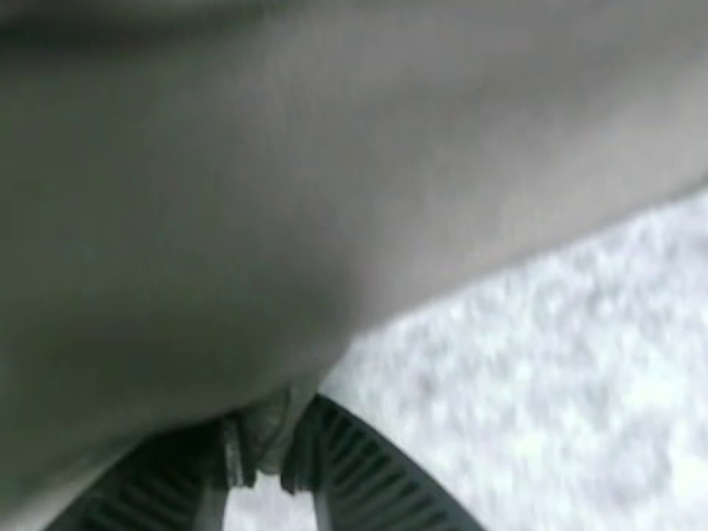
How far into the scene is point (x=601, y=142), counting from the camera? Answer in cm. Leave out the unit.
11.2
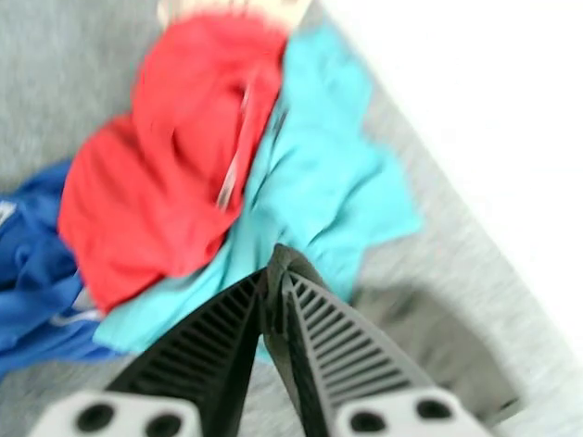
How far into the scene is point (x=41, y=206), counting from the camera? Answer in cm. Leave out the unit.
28.3
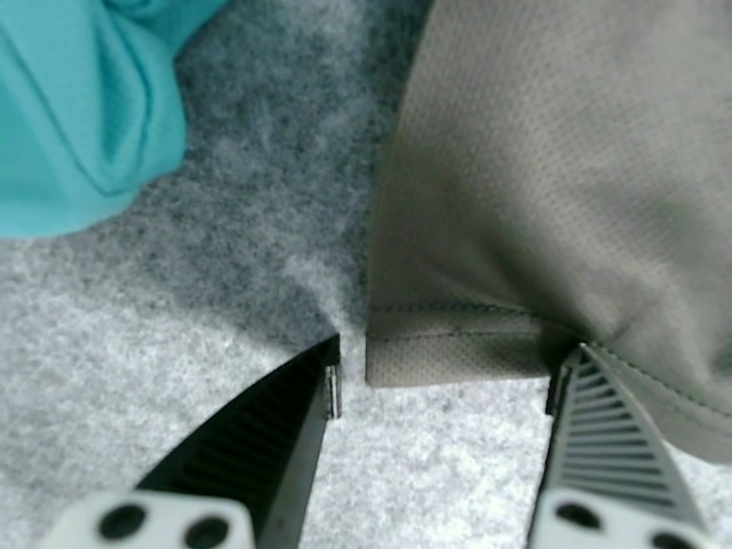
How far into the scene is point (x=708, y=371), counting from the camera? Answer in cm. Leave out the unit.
11.9
